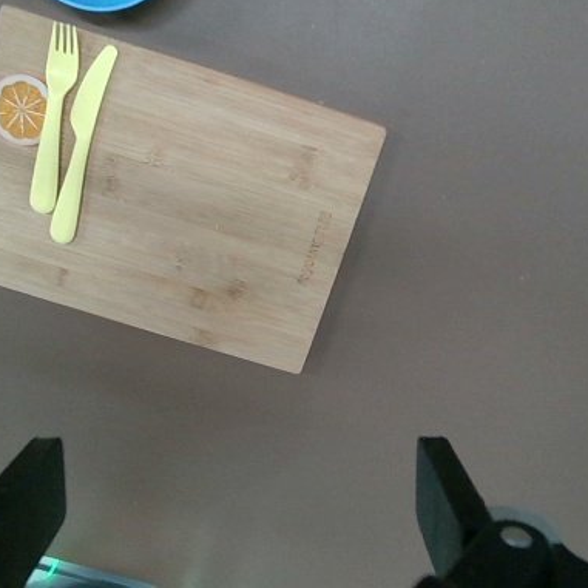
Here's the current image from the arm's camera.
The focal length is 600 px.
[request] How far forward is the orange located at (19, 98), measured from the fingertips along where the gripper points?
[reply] 0.341 meters.
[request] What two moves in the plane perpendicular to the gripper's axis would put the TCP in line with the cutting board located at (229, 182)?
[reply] Left 0.033 meters, up 0.067 meters.
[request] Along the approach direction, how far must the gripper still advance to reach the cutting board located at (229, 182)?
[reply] 0.352 meters.
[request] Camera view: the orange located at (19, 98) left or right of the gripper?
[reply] Left.
